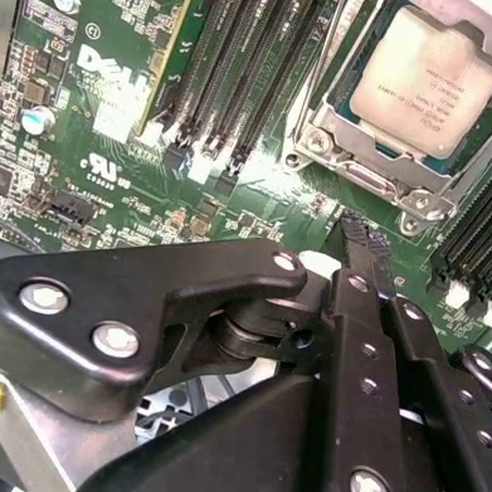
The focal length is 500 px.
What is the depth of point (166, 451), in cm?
6.2
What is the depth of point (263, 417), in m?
0.074
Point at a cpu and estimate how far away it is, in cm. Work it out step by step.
Position in the image: (433, 83)
Edge pixels: (374, 51), (476, 119)
Size in pixels = √((476 - 374)² + (119 - 51)²) = 123 px
Physical size ≈ 4.4 cm
Depth = focal length × physical size / size in pixels = 500 × 4.4 / 123 = 17.9 cm
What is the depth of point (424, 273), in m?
0.221
